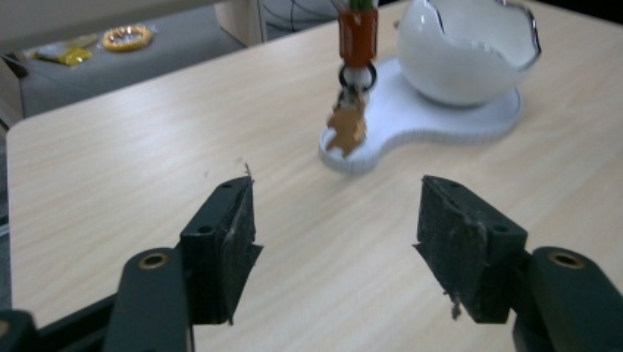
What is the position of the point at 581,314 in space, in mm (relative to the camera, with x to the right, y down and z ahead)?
(43, 22, 51)

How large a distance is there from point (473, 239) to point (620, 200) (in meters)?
0.297

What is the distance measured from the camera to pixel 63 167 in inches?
11.82

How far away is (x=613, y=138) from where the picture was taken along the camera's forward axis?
0.319 m

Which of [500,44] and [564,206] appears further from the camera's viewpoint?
[500,44]

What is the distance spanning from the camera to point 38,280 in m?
0.220

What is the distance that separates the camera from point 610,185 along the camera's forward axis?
279 mm

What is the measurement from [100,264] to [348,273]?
178 mm

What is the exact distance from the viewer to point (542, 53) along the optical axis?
0.430m

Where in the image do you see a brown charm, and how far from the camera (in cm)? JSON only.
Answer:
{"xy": [348, 128], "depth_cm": 25.3}

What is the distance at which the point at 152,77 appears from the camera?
1.675 m

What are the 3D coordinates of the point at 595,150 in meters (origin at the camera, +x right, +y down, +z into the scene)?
(0.278, -0.025, 0.309)

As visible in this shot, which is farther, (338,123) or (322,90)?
(322,90)

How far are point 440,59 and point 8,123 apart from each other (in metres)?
1.732

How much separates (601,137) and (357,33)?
0.972 feet

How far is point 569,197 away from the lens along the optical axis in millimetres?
270

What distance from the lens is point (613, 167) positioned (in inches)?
11.55

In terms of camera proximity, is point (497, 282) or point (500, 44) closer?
point (497, 282)
